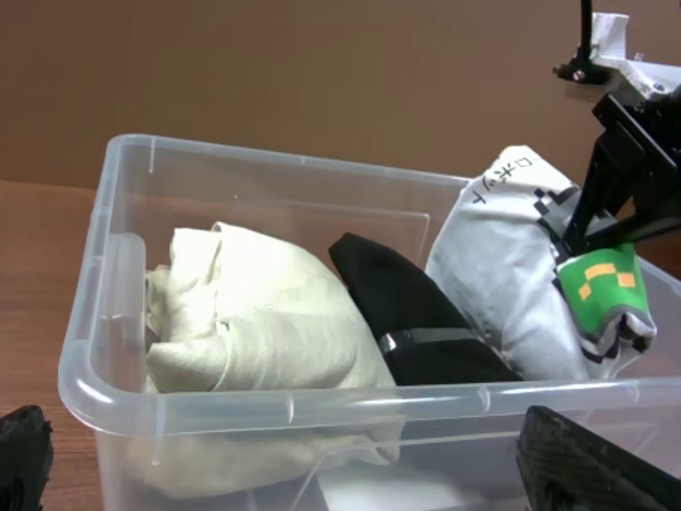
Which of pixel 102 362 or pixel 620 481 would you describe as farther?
pixel 102 362

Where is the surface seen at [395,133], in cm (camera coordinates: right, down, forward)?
(6.8, -15.6, 63.0)

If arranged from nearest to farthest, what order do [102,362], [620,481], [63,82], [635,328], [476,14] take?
[620,481]
[102,362]
[635,328]
[63,82]
[476,14]

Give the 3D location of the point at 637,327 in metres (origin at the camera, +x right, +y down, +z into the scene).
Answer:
(0.164, 0.040, 0.287)

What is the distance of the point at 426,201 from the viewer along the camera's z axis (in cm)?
45.7

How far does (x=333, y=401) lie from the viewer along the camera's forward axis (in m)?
0.165

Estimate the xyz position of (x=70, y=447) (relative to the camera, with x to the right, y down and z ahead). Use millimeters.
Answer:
(-157, 112, 264)

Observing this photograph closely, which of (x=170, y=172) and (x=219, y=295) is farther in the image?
(x=170, y=172)

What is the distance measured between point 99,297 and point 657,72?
0.333m

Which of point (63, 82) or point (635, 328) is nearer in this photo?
point (635, 328)

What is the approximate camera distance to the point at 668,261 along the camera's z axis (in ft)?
2.814

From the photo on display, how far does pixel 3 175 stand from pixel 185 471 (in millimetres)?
502

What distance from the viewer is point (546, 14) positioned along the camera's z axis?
1.974ft

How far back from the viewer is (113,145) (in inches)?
12.77

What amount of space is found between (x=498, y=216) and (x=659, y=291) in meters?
0.127

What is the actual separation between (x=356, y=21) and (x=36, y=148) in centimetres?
38.3

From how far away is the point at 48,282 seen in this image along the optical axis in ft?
1.251

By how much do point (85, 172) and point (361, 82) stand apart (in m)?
0.341

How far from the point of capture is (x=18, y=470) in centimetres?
7.8

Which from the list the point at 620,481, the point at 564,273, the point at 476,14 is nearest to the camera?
the point at 620,481

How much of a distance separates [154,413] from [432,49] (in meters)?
0.553

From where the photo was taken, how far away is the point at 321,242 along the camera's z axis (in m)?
0.443

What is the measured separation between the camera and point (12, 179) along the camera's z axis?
1.688 feet
